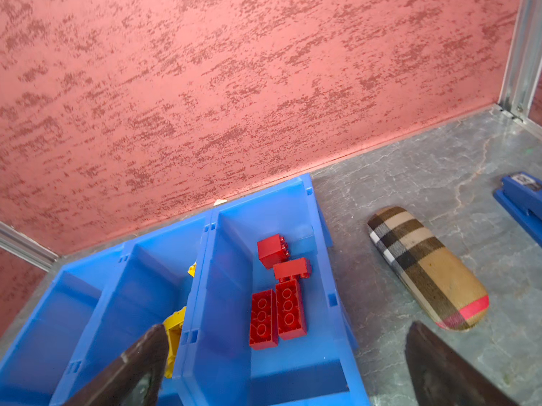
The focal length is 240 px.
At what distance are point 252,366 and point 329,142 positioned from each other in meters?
0.395

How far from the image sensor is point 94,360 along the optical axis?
299 mm

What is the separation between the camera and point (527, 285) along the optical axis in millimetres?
246

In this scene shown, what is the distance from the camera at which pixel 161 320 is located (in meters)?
0.403

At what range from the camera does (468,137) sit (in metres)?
0.396

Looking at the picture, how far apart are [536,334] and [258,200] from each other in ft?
1.067

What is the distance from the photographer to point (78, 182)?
57.9 cm

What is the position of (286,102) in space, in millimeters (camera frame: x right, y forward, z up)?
(30, 447, 175)

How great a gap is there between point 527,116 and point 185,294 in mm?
695

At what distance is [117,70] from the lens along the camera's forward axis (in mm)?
414

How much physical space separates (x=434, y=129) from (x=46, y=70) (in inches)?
26.81

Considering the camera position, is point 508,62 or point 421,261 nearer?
point 421,261

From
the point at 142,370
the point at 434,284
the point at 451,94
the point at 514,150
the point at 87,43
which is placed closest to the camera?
the point at 142,370

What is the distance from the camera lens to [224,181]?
0.575 m

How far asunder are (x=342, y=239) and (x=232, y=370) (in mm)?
222

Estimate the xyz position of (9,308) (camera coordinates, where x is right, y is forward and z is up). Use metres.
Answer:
(-0.672, 0.669, -0.254)

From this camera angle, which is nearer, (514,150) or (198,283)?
(198,283)

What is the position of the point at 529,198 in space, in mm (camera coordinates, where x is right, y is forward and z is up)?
(297, 263, 5)

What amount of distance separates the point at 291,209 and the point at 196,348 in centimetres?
20.1

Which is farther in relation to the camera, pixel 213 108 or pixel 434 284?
pixel 213 108

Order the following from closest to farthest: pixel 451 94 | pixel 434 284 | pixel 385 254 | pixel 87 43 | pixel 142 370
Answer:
pixel 142 370 → pixel 434 284 → pixel 385 254 → pixel 87 43 → pixel 451 94

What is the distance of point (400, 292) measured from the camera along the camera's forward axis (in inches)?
11.62

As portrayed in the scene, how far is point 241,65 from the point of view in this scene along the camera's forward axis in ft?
1.335
